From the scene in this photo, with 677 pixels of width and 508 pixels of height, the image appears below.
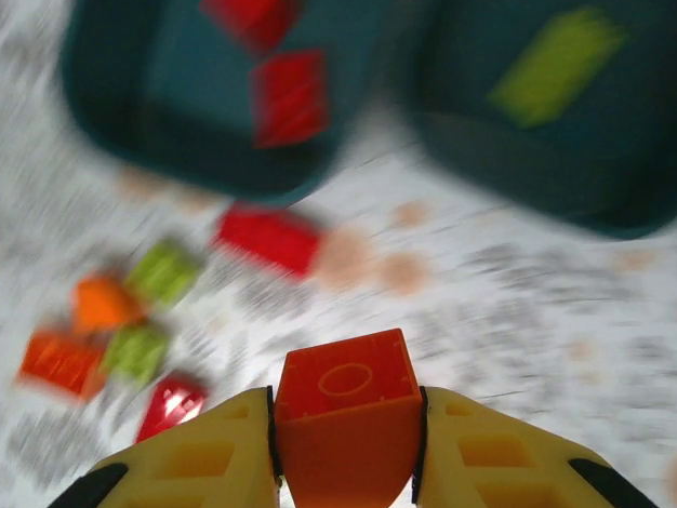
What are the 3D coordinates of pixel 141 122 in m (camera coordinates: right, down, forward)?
(-0.130, -0.086, 0.275)

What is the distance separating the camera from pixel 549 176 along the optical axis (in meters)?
0.258

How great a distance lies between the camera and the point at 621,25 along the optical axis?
25.4cm

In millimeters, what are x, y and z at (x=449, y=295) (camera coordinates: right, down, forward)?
(70, 26, 268)

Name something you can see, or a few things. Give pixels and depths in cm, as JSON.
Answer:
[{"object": "orange brick", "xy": [343, 388], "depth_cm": 8.3}]

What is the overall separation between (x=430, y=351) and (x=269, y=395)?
19.8 centimetres

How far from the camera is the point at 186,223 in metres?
0.283

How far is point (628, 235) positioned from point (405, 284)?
0.405 feet

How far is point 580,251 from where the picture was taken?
0.853ft

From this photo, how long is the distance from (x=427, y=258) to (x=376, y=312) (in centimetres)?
4.7

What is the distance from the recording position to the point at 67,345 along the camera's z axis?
27.0 centimetres

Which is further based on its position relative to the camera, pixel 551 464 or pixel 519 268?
pixel 519 268

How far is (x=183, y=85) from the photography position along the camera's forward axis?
27.8cm

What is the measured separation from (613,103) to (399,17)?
0.467 ft

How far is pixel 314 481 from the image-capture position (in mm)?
85

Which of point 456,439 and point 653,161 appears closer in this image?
point 456,439

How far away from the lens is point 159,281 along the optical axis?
26.5cm
